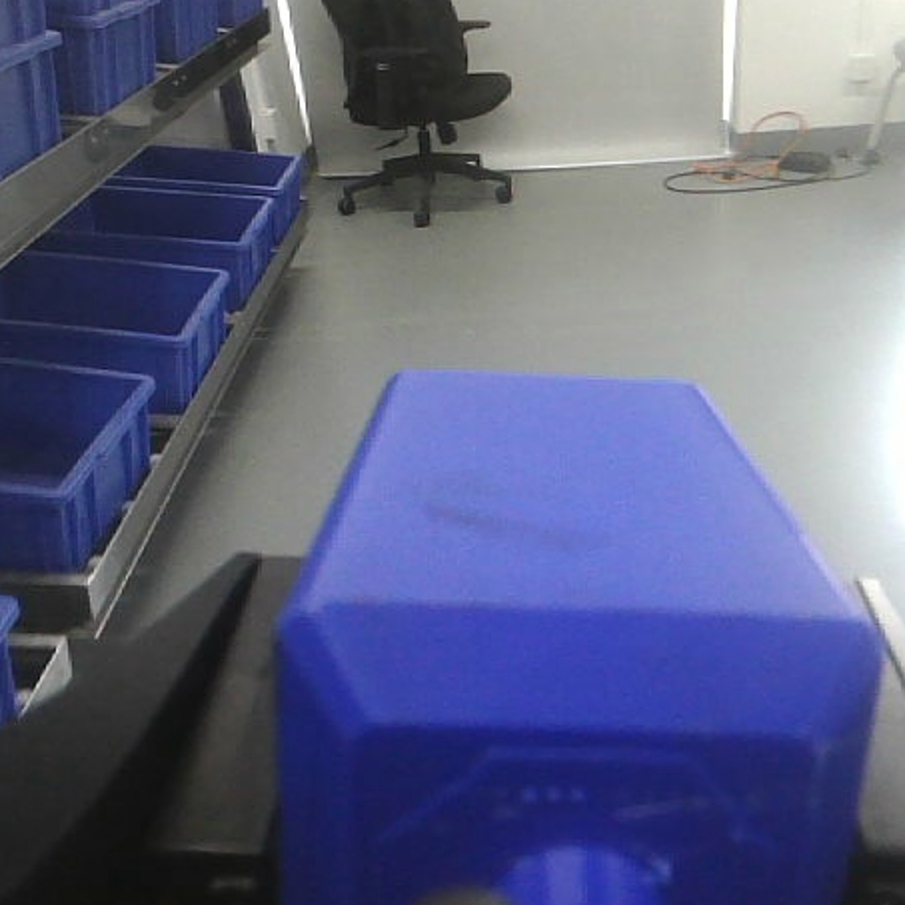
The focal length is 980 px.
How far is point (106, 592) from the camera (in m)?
1.450
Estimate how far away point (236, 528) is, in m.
1.897
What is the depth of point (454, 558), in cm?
8.0
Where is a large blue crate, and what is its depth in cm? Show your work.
Pixel: (580, 670)
Opposite edges: (280, 660), (880, 660)
Size in pixels = 880 - 280 = 600 px
True size: about 4.3 cm
Distance = focal length * true size / size in pixels = 980 * 4.3 / 600 = 7.0 cm
